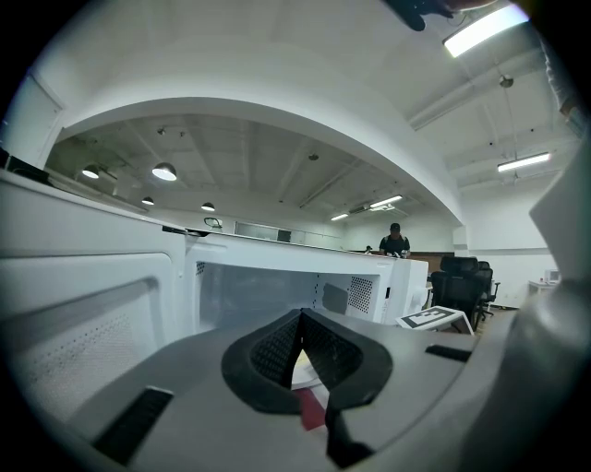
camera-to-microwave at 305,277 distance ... 1.5 feet
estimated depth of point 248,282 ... 1.3 feet
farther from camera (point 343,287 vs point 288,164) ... Point 288,164
